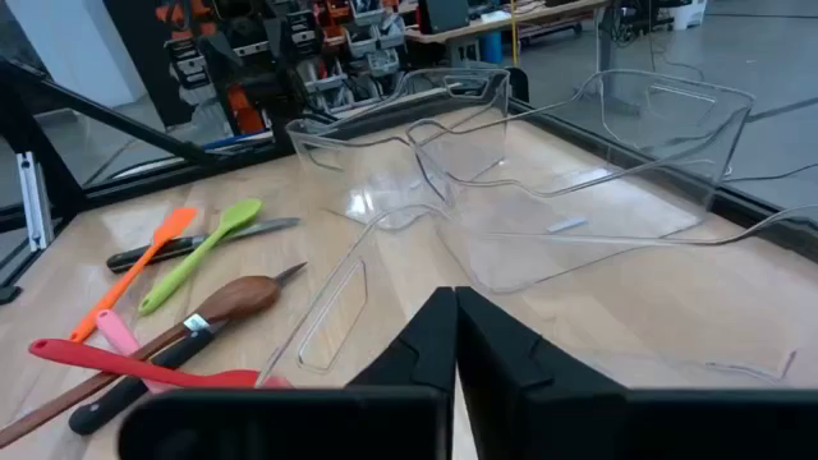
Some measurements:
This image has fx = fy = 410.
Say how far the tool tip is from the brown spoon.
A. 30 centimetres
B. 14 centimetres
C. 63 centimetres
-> A
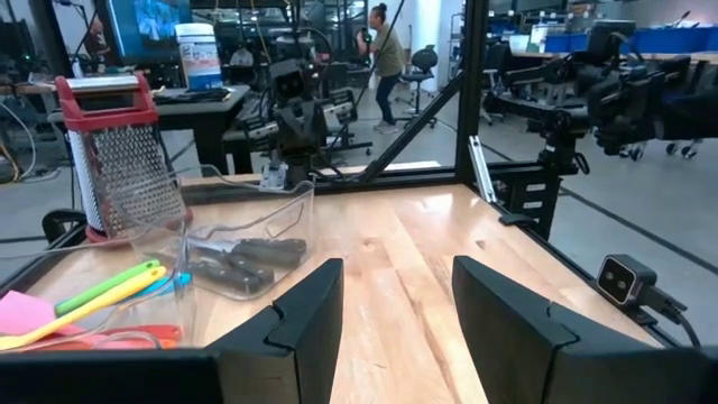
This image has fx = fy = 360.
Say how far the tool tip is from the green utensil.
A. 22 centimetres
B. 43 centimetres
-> B
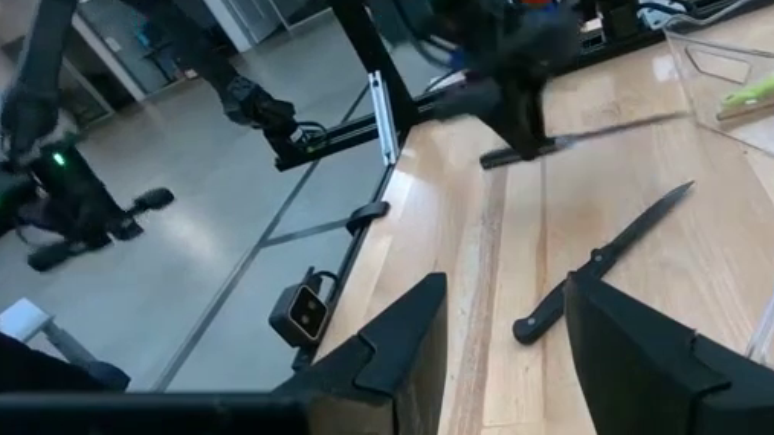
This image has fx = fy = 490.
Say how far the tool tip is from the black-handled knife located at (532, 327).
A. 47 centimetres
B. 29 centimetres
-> B
